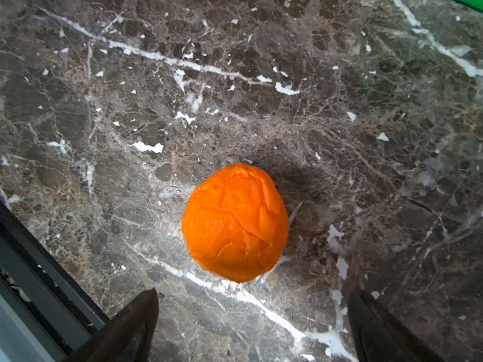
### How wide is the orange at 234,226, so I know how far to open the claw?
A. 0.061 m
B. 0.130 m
A

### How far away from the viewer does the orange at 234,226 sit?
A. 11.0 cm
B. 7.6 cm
A

